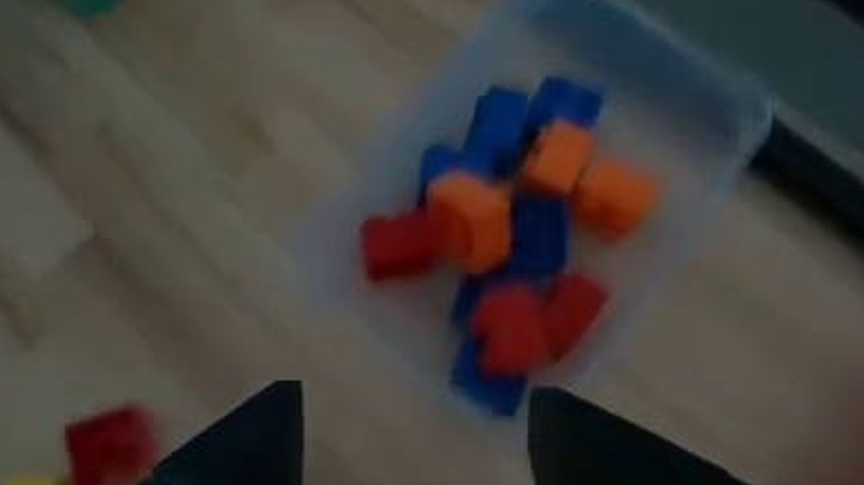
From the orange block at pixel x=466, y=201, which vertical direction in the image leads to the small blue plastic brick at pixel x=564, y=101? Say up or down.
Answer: up
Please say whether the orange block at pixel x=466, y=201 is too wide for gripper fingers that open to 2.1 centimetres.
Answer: yes
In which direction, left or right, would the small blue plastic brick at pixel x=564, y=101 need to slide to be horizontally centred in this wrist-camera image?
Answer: left
